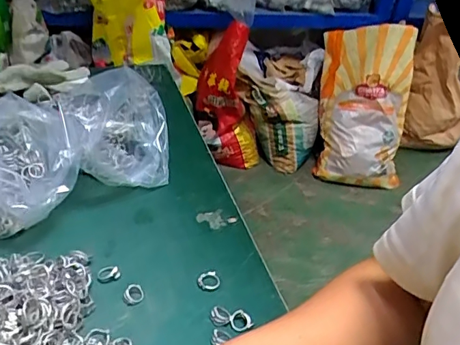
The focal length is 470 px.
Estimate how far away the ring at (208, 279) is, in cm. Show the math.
Edges: (196, 281), (220, 281)
Real size ≈ 2.3 cm
Size in pixels = 220 - 196 = 24 px
Depth = focal length × real size / size in pixels = 470 × 2.3 / 24 = 45.0 cm
